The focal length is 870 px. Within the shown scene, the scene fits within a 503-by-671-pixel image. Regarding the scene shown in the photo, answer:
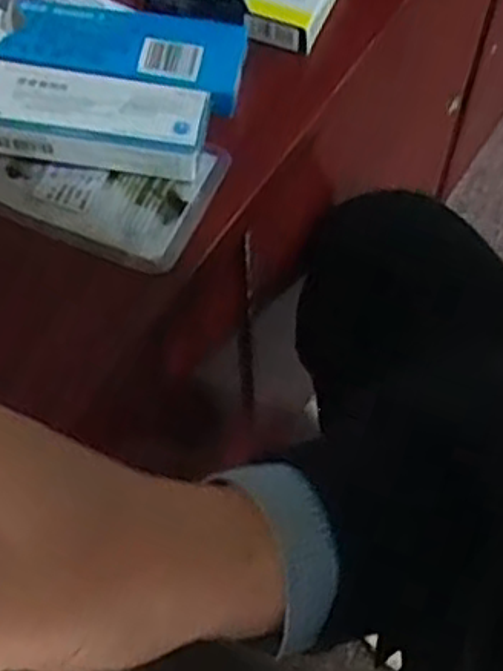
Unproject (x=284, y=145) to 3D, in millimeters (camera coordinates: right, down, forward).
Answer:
(18, -104, 489)

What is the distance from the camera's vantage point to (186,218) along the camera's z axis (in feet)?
1.451

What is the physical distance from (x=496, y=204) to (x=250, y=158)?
71.9cm

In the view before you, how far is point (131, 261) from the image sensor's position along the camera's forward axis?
0.425 m

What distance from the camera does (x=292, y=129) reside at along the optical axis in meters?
0.493

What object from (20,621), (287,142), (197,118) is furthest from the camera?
(287,142)

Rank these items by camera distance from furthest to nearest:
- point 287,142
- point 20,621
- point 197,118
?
point 287,142 > point 197,118 > point 20,621

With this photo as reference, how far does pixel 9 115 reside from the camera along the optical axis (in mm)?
438

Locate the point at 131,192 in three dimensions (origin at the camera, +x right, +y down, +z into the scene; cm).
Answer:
(-6.1, -7.2, 44.8)

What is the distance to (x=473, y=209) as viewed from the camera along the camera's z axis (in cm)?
112.3

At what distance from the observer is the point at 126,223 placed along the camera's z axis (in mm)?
440

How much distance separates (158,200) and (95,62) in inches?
3.17

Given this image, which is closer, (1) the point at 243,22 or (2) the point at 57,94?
(2) the point at 57,94

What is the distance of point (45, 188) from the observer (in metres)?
0.452

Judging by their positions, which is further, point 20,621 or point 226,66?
point 226,66

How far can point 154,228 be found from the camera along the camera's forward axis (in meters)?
0.437

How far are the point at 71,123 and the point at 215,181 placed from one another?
0.076 m

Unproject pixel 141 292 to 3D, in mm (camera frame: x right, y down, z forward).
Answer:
(-54, -21, 432)

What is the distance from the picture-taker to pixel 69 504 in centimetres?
23.4

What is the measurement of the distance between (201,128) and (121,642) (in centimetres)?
28.8

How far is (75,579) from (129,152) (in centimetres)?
26.2

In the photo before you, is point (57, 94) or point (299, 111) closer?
point (57, 94)

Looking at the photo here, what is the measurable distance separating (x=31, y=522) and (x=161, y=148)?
25.1 cm
